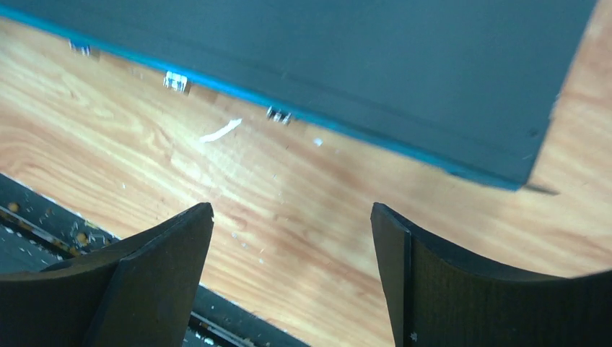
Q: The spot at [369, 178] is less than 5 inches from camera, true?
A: No
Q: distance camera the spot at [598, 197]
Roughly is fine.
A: 9 inches
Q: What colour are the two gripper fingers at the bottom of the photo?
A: Black
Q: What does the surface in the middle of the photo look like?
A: Light brown wood grain
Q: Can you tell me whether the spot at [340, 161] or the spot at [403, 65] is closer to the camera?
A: The spot at [403, 65]
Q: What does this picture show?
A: Two black gripper fingers point at a light wood-grain surface, with a large dark panel with a blue edge across the top and a dark, speckled strip at the lower left.
